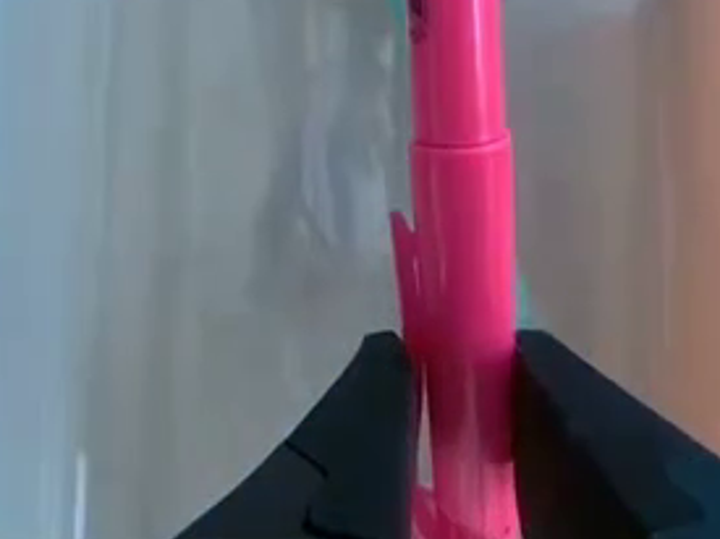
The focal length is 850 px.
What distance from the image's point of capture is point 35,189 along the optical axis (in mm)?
168

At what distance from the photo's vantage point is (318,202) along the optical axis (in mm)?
168

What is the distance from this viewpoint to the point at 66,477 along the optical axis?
6.47 inches

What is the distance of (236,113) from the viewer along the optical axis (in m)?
0.169

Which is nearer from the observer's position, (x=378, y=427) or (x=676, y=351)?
(x=378, y=427)

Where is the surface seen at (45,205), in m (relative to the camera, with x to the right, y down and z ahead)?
(-0.062, -0.013, 0.168)

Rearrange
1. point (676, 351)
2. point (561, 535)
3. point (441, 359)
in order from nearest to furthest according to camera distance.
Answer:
1. point (561, 535)
2. point (441, 359)
3. point (676, 351)

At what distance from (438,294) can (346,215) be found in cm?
7.4

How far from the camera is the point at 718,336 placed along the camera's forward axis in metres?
0.166

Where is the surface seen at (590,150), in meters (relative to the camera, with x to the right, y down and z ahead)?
(0.046, -0.024, 0.168)

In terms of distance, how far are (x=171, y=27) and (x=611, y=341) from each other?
108 mm

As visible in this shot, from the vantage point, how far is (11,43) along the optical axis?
0.559 feet

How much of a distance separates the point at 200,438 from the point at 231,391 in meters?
0.011

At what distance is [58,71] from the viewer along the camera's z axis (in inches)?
6.69

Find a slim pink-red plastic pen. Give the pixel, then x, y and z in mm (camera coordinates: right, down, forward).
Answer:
(456, 66), at (10, -21, 88)

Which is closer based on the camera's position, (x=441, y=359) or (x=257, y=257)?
(x=441, y=359)

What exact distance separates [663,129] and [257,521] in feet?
0.442

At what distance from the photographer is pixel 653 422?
7.9cm
